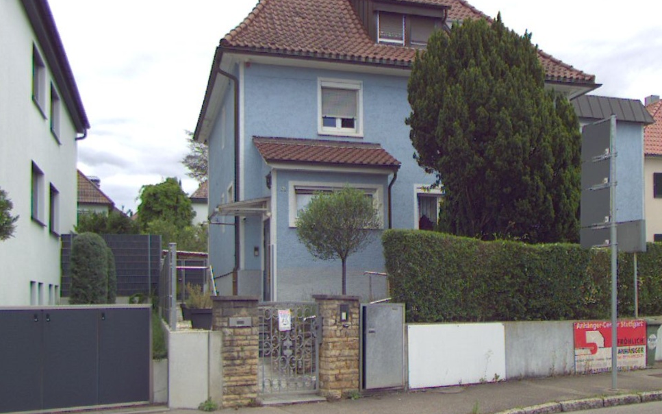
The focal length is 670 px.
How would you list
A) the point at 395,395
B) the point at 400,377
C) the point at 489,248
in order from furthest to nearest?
the point at 489,248, the point at 400,377, the point at 395,395

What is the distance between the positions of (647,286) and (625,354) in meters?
2.43

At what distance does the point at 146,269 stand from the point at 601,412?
50.6ft

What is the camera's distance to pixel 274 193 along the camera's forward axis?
54.5 ft

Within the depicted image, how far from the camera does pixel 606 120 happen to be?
10831 mm

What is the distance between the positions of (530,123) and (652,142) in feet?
75.8

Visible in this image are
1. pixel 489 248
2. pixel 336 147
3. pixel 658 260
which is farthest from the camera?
pixel 336 147

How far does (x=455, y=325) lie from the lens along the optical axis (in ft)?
35.2

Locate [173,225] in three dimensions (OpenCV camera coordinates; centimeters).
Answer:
(-1169, 141, 5043)

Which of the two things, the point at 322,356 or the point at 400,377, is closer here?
the point at 322,356

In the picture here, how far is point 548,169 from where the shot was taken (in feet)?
47.3

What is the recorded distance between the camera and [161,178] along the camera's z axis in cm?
5675

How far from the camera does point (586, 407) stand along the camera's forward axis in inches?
343

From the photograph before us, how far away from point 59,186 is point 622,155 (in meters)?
19.4

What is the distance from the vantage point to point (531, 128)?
13.6 metres

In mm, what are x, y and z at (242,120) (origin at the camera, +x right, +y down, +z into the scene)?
(-2331, -2160, 18183)

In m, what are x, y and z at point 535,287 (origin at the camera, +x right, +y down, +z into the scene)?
(3.62, 1.37, 11.79)

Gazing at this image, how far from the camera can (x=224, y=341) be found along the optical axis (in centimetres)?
880

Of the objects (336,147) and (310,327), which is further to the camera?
(336,147)

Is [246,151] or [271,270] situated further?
[246,151]

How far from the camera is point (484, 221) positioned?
1459 cm

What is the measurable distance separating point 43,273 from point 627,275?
46.7 feet

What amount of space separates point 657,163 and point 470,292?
26.3 meters
